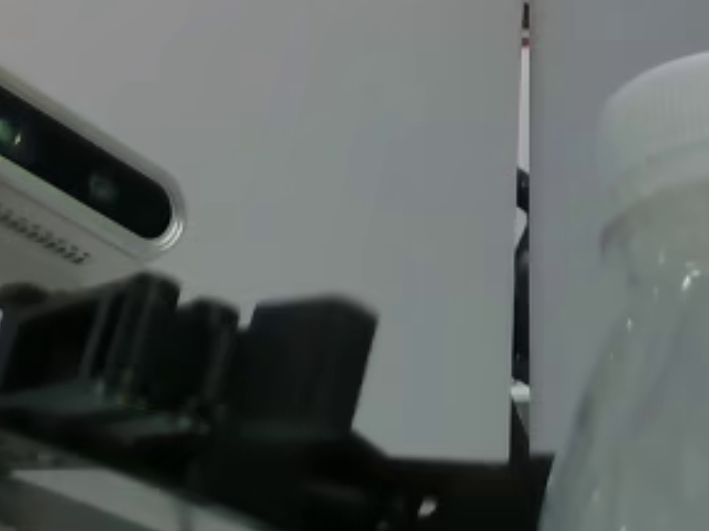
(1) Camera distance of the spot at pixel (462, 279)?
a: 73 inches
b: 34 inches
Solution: b
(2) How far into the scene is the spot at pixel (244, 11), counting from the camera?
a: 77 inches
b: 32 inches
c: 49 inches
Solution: b
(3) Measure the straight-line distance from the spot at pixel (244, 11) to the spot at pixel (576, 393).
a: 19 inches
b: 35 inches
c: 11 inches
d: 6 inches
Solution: c
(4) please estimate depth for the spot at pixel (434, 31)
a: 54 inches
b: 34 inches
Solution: b
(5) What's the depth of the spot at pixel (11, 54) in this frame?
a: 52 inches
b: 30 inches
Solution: b
